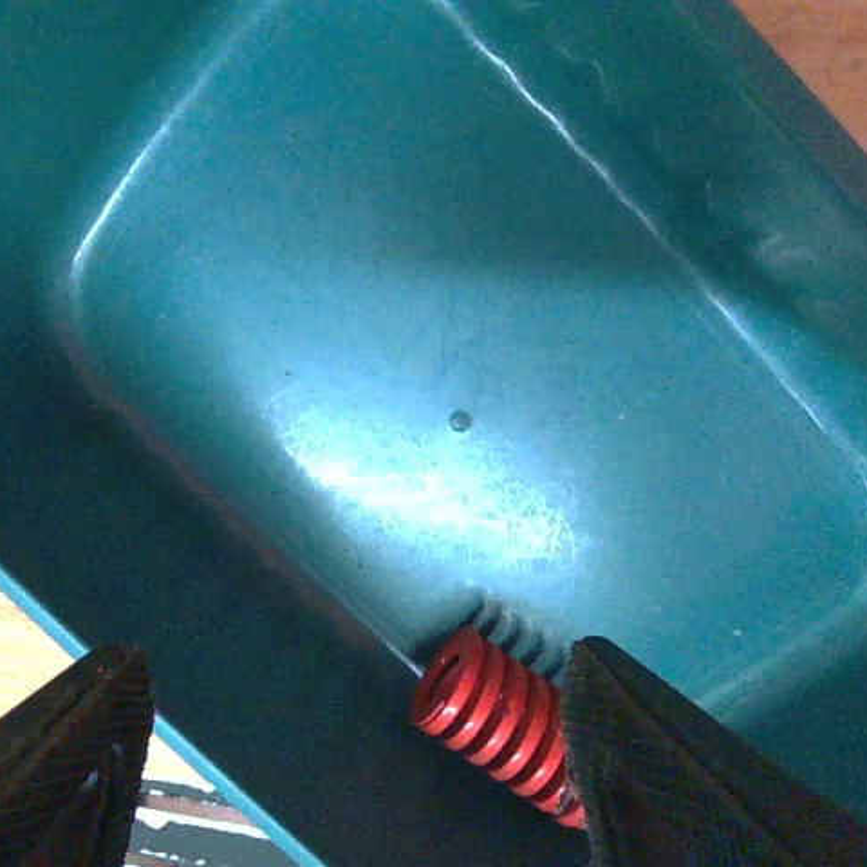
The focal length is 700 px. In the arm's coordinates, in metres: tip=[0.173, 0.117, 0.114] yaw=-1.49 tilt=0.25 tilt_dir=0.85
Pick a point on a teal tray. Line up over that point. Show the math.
Teal tray: at (288, 333)
Going straight down, the gripper lands at: (426, 449)
Error right in the picture ≈ -0.037 m
Error up in the picture ≈ 0.031 m
Picture right, in the arm's axes = (cos(yaw), sin(yaw)) = (cos(-1.49), sin(-1.49)) = (0.081, -0.997)
Picture up, in the arm's axes = (-sin(yaw), cos(yaw)) = (0.997, 0.081)
Move = error right × picture right + error up × picture up = -0.037 × (0.081, -0.997) + 0.031 × (0.997, 0.081) = (0.028, 0.039) m
Goal = tip + move = (0.173, 0.117) + (0.028, 0.039) = (0.201, 0.156) m
Distance to move = √(0.028² + 0.039²) = 0.048 m
Lined up already (within 0.02 m)? 0.048 ≥ 0.02, so no
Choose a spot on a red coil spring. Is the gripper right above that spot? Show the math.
Red coil spring: at (495, 712)
Going straight down, the gripper lands at: (426, 449)
Error right in the picture ≈ 0.021 m
Error up in the picture ≈ -0.061 m
Picture right, in the arm's axes = (cos(yaw), sin(yaw)) = (cos(-1.49), sin(-1.49)) = (0.081, -0.997)
Picture up, in the arm's axes = (-sin(yaw), cos(yaw)) = (0.997, 0.081)
Move = error right × picture right + error up × picture up = 0.021 × (0.081, -0.997) + (-0.061) × (0.997, 0.081) = (-0.059, -0.026) m
Goal = tip + move = (0.173, 0.117) + (-0.059, -0.026) = (0.114, 0.091) m
Distance to move = √((-0.059)² + (-0.026)²) = 0.064 m
Lined up (within 0.02 m)? 0.064 ≥ 0.02, so no
